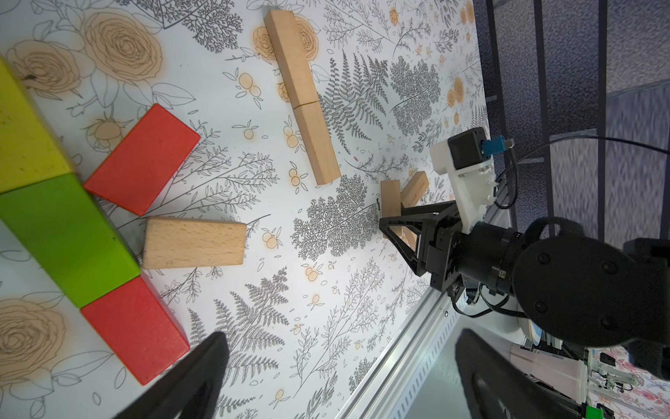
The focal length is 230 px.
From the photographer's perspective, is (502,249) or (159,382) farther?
(502,249)

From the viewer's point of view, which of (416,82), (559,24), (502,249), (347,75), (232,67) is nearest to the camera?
(232,67)

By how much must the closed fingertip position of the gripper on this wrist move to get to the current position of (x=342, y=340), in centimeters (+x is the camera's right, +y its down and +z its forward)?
(0.5, 9.8, 18.5)

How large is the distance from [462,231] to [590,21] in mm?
552

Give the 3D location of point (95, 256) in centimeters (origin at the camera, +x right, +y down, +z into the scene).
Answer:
(-13.0, 2.4, 12.6)

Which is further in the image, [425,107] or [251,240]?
[425,107]

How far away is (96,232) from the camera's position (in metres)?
0.126

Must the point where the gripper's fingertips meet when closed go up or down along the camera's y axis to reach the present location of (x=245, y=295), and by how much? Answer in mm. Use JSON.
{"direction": "down", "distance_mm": 21}

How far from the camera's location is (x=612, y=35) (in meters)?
0.445

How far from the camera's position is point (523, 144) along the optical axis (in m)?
0.608

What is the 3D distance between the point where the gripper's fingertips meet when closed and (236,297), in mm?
139

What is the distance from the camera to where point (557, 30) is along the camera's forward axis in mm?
489

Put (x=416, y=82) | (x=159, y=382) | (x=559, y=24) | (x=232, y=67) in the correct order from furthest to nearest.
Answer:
(x=559, y=24) > (x=416, y=82) > (x=232, y=67) > (x=159, y=382)

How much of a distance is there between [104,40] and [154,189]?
9.5cm

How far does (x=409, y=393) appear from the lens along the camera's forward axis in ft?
1.219

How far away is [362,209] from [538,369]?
2.474 feet

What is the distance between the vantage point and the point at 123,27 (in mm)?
152

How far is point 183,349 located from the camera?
0.153 meters

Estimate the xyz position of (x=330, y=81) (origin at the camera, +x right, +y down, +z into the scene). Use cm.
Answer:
(-0.8, -13.1, 26.1)

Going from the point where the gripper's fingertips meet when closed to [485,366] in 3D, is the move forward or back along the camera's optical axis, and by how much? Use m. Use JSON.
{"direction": "back", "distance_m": 0.018}

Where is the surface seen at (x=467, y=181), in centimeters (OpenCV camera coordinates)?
(13.1, -2.6, 23.9)

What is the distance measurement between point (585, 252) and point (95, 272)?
285mm

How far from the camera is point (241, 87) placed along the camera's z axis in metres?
0.201

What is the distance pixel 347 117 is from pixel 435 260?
179mm

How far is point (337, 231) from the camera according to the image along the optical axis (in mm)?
272

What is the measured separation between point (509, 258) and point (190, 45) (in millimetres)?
316

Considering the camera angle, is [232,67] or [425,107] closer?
[232,67]
